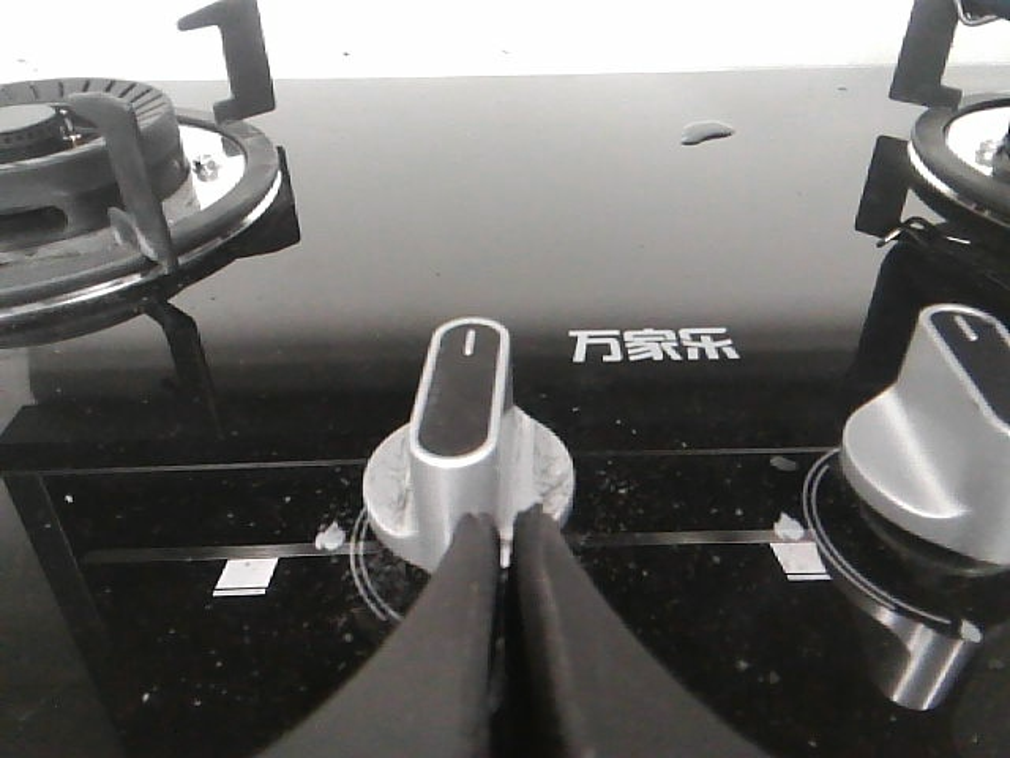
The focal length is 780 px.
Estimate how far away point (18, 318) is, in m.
0.253
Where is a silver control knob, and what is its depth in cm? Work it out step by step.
Location: (927, 446)
Endpoints: (925, 310), (925, 539)
Size in the image = 539 - 310 = 229 px
True size ~ 4.7 cm
Distance from the camera = focal length * true size / size in the image = 780 * 4.7 / 229 = 16.0 cm
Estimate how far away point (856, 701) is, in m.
0.141
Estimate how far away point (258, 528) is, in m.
0.180
